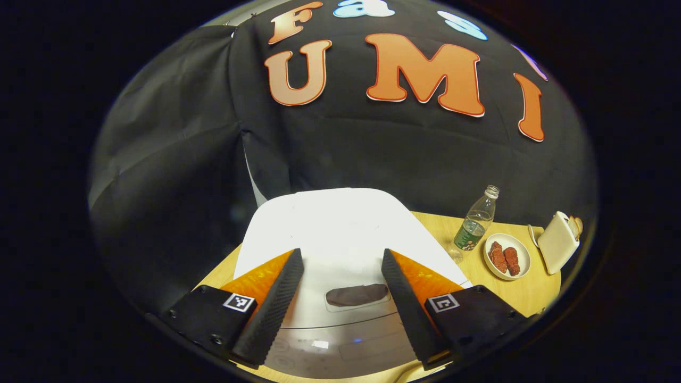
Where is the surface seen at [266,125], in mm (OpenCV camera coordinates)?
(-340, -354, 671)

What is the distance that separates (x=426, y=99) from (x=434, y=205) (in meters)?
0.388

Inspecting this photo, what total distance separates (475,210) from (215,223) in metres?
0.966

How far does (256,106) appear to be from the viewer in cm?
61.5

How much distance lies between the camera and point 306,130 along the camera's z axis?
586 mm

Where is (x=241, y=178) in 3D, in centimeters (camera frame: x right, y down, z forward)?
(-52.4, -9.3, 79.5)

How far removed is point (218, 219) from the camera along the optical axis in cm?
66.8

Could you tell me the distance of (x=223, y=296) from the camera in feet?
0.199

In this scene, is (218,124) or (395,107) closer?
(395,107)

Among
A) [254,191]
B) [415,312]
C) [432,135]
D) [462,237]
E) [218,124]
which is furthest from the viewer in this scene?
[254,191]

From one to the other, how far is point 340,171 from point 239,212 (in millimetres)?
632

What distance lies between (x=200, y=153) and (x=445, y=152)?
2.925 ft

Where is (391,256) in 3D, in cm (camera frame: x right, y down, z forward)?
(4.5, 6.2, 13.5)

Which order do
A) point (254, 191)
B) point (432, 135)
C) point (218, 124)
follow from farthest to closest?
point (254, 191) → point (218, 124) → point (432, 135)

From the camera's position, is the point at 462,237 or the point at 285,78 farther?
the point at 285,78

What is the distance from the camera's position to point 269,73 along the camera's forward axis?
0.487m

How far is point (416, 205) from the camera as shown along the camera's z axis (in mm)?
548

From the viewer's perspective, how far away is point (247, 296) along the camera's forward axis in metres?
0.072

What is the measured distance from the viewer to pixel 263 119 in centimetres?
65.4

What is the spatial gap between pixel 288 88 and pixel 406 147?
48.6cm

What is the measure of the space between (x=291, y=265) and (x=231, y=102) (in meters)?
0.896

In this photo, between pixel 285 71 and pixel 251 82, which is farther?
pixel 251 82

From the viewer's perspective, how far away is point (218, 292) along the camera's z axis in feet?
0.204
